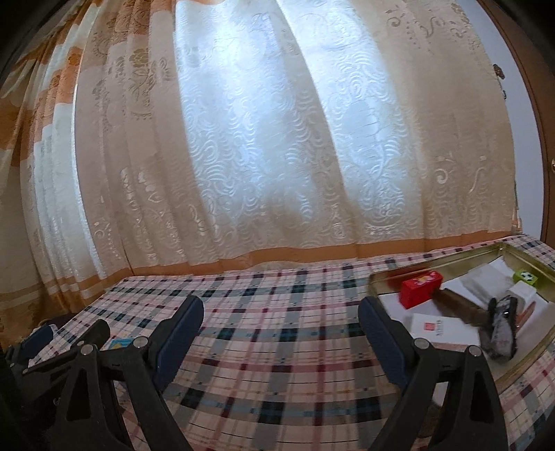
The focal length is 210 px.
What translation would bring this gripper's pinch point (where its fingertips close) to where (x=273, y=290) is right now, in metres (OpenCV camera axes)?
(-0.012, 0.051, 0.225)

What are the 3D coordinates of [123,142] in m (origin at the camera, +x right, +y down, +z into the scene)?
(-0.382, -0.235, 0.376)

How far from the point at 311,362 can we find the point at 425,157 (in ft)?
1.283

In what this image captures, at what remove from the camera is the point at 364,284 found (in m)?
0.319

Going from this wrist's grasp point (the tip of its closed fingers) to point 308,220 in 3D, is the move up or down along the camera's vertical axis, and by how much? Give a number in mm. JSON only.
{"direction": "up", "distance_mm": 71}

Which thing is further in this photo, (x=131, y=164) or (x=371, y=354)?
(x=131, y=164)

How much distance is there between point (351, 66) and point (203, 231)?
1.420 ft

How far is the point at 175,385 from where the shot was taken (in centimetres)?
17.4

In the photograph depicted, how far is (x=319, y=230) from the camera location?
0.393 metres

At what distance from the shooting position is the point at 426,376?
0.047 meters

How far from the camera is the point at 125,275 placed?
51.6cm

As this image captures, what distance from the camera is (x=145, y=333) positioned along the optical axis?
0.268m

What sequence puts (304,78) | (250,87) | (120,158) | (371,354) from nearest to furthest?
(371,354) → (304,78) → (250,87) → (120,158)

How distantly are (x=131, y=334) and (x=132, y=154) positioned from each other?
0.387 metres

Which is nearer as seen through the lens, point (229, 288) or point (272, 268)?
point (229, 288)

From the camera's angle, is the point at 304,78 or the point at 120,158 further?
the point at 120,158

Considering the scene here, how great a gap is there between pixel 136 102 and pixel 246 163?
0.332 metres

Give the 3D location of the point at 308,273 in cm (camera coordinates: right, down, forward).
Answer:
(5.2, 6.3, 39.0)

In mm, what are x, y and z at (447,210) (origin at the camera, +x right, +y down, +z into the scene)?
(339, -57, 329)

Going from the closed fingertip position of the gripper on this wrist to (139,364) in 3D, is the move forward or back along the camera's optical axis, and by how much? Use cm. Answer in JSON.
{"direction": "back", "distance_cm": 7.7}

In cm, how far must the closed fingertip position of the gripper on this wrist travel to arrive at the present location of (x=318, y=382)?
11.4

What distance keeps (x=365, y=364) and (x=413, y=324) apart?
0.063m

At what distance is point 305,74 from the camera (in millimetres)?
287

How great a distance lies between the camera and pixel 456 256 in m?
0.235

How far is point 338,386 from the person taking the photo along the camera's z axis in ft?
0.520

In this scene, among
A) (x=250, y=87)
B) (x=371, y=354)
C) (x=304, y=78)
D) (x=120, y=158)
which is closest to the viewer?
(x=371, y=354)

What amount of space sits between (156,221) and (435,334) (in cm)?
54.3
